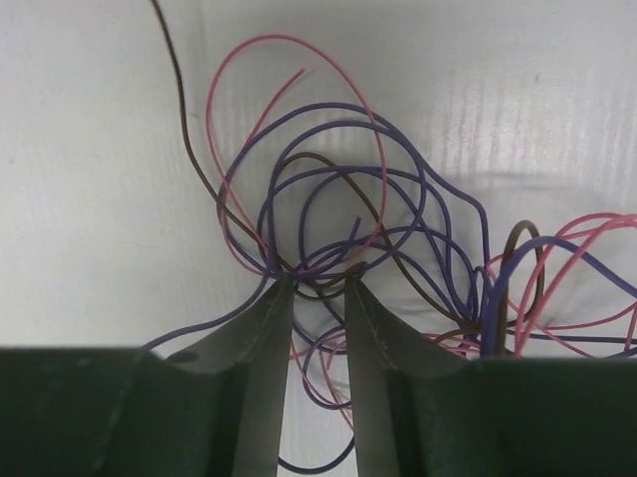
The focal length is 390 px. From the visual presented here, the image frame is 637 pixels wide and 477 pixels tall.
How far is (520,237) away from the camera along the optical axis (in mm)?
143

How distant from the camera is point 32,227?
178 millimetres

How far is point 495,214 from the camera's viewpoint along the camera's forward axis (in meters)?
0.145

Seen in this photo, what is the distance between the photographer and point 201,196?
6.34 inches

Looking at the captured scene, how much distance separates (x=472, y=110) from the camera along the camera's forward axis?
13.6cm

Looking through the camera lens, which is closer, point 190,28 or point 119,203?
point 190,28

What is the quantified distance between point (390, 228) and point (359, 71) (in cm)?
5.8

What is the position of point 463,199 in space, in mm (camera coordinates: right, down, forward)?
(54, -15, 145)

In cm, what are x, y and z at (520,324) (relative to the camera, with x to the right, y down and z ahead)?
(7.4, 3.1, 14.2)

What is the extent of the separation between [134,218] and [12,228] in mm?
63

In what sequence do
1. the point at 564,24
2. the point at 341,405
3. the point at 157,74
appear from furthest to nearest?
1. the point at 341,405
2. the point at 157,74
3. the point at 564,24

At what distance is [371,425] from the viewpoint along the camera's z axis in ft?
0.248

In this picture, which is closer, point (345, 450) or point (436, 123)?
point (436, 123)

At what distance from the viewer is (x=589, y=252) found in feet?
0.469

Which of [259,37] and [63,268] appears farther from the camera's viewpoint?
[63,268]

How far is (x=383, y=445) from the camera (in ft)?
0.209

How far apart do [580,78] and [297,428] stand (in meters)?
0.182

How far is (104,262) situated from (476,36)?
17.5 cm

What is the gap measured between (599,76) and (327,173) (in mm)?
96

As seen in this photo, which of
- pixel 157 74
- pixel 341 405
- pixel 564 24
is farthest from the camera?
pixel 341 405

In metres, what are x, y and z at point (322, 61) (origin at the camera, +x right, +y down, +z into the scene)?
(0.002, -0.063, 0.139)

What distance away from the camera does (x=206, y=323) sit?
0.580 feet

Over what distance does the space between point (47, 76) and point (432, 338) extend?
0.189 metres
